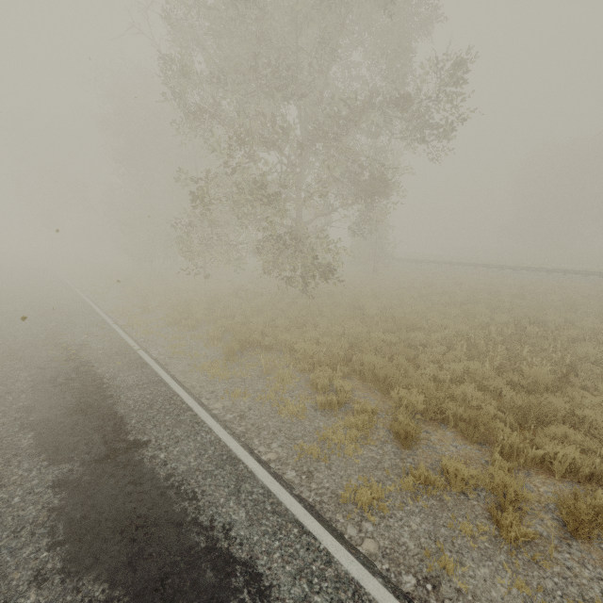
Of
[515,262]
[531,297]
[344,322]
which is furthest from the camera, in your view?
[515,262]

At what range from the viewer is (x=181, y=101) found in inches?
397

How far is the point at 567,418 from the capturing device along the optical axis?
238 inches

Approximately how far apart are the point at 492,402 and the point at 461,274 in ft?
64.3

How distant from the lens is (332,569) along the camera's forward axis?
3.28m

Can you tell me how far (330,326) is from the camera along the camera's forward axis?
11328 mm

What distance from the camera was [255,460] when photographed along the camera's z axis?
4879mm

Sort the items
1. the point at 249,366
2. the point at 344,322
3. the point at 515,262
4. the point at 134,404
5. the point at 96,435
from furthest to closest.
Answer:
the point at 515,262
the point at 344,322
the point at 249,366
the point at 134,404
the point at 96,435

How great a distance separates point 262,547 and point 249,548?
150 millimetres

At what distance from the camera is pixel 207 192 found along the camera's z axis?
10.2 metres

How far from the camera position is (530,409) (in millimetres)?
6070

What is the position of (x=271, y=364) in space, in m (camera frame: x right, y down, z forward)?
(-0.85, 1.80, 8.68)

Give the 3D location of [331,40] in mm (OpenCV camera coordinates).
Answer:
(987, -8661, 10023)

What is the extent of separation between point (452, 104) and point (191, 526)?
13.4m

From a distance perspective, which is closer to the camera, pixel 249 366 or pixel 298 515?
pixel 298 515

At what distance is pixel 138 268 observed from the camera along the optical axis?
20.5m

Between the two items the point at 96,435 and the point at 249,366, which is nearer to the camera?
the point at 96,435

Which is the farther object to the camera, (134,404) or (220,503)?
(134,404)

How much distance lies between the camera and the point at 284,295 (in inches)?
628

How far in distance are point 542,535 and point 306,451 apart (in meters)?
3.27

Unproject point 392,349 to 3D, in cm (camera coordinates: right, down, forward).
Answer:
(273, 143, 905)
